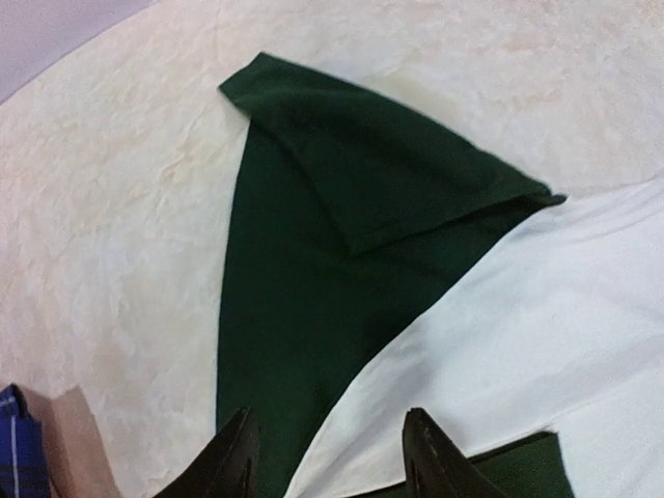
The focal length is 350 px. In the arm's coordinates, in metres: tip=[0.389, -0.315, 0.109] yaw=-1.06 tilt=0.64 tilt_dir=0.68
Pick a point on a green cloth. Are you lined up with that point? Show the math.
Green cloth: pixel (367, 206)
Going straight down, the gripper lands at: (352, 370)
Error right in the picture ≈ 0.009 m
Error up in the picture ≈ 0.097 m
Picture right, in the arm's axes = (cos(yaw), sin(yaw)) = (cos(-1.06), sin(-1.06)) = (0.489, -0.872)
Picture up, in the arm's axes = (-sin(yaw), cos(yaw)) = (0.872, 0.489)
Move = error right * picture right + error up * picture up = 0.009 * (0.489, -0.872) + 0.097 * (0.872, 0.489) = (0.089, 0.040) m
New position = tip + move = (0.389, -0.315) + (0.089, 0.040) = (0.478, -0.275) m
Distance to move = sqrt(0.089^2 + 0.040^2) = 0.098 m
Lined up (within 0.02 m)? 0.098 >= 0.02, so no
